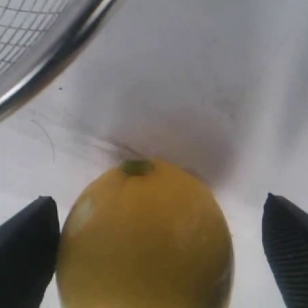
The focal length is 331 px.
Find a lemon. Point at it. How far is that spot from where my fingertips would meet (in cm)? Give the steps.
Where the fingertips would meet: pixel (161, 219), depth: about 12.0 cm
Lemon: pixel (145, 234), depth: about 9.3 cm
Forward = object depth - fingertip depth = 9.3 - 12.0 = -2.7 cm
Right of the fingertips: about -0.5 cm
Down from the fingertips: about -0.3 cm
Distance = sqrt(forward^2 + right^2 + down^2) = sqrt((-2.7)^2 + (-0.5)^2 + (-0.3)^2) = 2.8 cm
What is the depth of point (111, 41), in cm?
12.9
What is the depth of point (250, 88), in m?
0.13
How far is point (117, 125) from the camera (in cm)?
13.5
